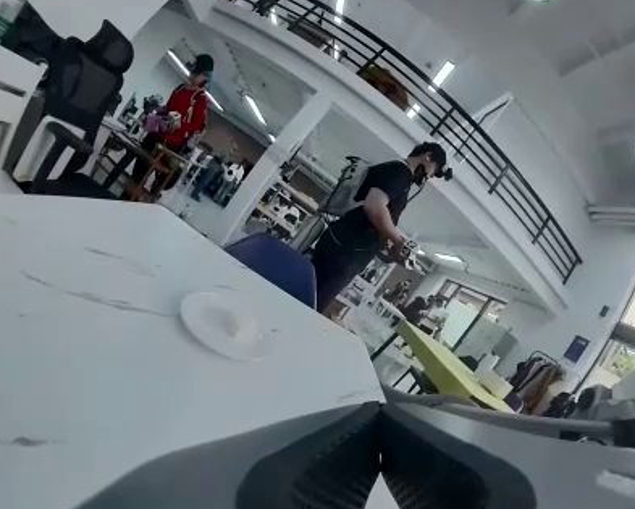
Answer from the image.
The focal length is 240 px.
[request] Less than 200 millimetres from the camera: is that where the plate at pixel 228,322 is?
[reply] No
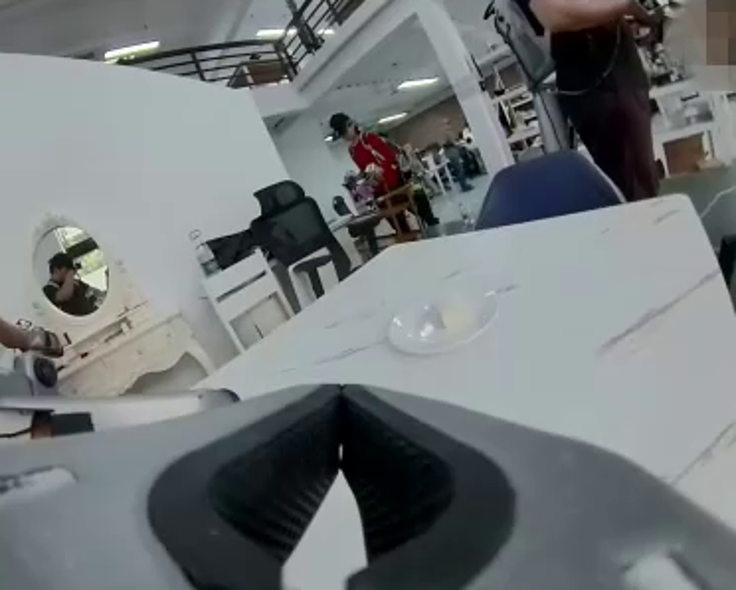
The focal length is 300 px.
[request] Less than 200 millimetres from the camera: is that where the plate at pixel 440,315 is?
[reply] No
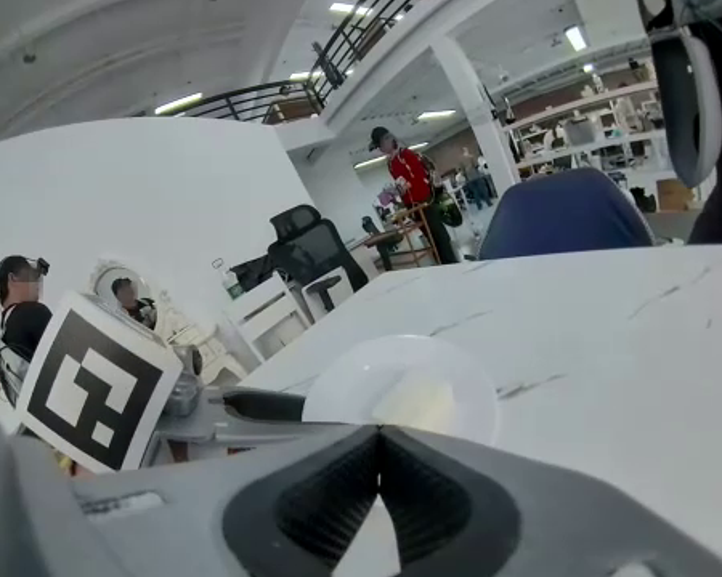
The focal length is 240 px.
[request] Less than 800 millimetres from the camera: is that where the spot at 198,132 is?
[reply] No
